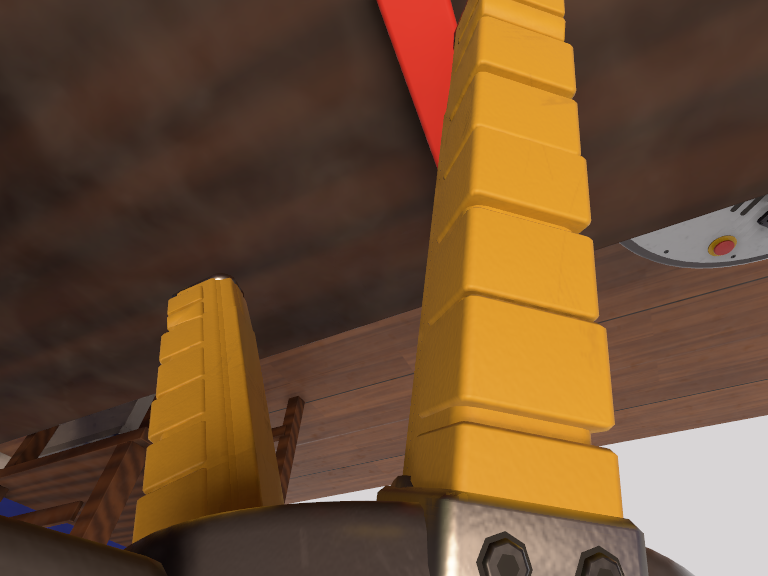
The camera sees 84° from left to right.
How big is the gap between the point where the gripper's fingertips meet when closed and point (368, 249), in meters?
0.089

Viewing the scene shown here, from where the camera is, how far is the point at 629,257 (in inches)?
44.64

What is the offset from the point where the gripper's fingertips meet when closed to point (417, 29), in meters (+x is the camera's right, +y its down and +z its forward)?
(0.005, -0.074, 0.000)

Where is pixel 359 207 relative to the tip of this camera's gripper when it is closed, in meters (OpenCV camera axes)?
(-0.019, -0.028, 0.071)

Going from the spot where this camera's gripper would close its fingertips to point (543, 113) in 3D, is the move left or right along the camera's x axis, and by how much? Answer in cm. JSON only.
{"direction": "right", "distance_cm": 1.7}

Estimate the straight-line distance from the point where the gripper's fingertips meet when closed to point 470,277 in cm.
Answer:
9.4

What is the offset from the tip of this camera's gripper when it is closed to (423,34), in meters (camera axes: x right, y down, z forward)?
(0.007, -0.073, 0.001)

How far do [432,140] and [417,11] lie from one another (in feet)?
0.142

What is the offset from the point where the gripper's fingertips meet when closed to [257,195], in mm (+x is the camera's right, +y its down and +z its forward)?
(-69, -34, 68)

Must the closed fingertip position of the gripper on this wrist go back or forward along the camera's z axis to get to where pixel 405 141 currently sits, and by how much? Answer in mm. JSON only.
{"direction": "forward", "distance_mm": 48}

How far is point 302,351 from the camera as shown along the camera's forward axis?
1.438 metres

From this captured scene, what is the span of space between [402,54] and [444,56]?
0.014 metres

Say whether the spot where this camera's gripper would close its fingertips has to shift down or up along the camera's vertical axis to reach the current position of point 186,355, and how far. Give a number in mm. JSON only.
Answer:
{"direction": "down", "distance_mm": 30}

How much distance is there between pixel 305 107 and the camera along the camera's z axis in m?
0.180

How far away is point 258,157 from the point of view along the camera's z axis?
7.70 inches

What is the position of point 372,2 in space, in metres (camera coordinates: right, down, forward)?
(-0.004, -0.104, 0.155)

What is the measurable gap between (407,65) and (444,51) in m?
0.013

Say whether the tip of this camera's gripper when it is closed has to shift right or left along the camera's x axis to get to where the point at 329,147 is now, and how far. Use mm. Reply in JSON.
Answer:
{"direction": "left", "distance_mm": 31}

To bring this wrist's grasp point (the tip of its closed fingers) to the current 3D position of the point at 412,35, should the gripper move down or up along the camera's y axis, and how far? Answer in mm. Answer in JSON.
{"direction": "up", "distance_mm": 72}

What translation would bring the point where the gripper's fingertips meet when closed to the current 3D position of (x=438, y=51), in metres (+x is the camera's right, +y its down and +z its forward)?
(0.012, -0.069, 0.004)
